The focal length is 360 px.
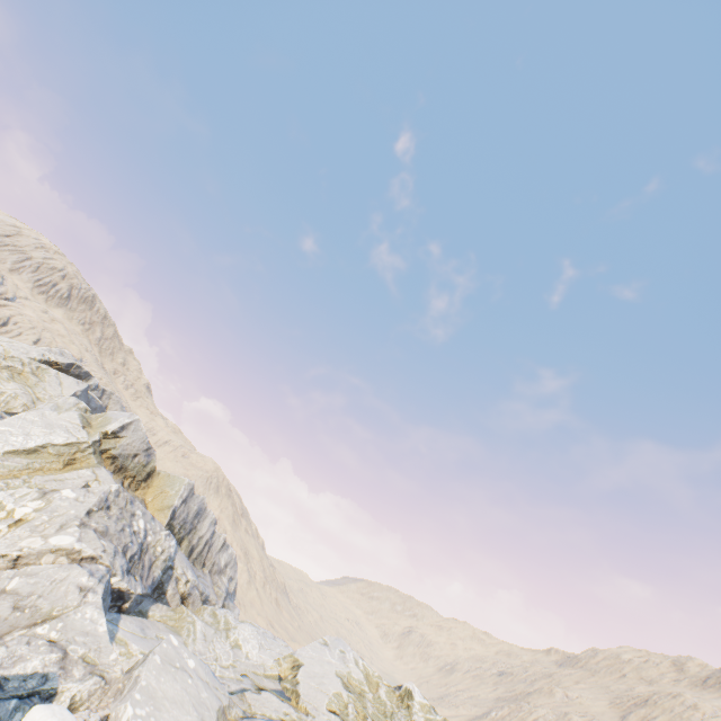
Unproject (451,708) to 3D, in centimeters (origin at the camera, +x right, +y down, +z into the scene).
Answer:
(1814, 6953, 7212)

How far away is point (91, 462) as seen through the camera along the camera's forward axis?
2291 cm

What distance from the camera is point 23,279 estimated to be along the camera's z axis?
7681 centimetres

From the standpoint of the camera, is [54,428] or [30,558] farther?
[54,428]

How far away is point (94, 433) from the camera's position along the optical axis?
24328 mm

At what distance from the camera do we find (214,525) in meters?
30.5

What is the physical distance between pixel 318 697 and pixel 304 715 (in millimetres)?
1223

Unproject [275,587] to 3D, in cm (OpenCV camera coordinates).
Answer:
(-1628, 4345, 6900)

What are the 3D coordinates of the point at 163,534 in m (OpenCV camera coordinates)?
(-11.37, 10.06, 20.84)

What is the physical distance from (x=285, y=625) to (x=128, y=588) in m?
53.6

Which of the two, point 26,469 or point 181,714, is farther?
point 26,469

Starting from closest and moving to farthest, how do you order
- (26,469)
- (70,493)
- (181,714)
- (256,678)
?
1. (181,714)
2. (256,678)
3. (70,493)
4. (26,469)

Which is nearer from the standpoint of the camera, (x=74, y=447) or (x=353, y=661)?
(x=353, y=661)

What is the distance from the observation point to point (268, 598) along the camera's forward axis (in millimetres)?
61469

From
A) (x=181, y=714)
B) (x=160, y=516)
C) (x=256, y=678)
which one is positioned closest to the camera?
(x=181, y=714)

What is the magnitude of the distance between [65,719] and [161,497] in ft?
72.7

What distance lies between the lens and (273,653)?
55.3ft

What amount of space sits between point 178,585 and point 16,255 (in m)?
93.6

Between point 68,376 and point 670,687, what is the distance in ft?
418

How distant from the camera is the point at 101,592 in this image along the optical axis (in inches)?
470

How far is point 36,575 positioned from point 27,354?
2648 cm

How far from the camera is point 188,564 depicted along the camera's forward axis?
23.5 m

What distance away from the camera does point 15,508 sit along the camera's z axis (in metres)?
14.5
